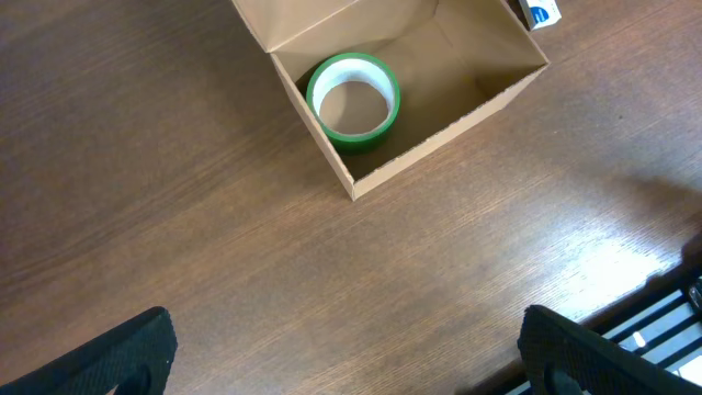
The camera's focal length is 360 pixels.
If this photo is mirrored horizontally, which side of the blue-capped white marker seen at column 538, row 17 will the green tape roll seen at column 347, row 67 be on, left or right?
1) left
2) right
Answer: 2
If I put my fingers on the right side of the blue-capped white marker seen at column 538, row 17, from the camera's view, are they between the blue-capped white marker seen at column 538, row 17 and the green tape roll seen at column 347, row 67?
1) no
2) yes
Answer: 1
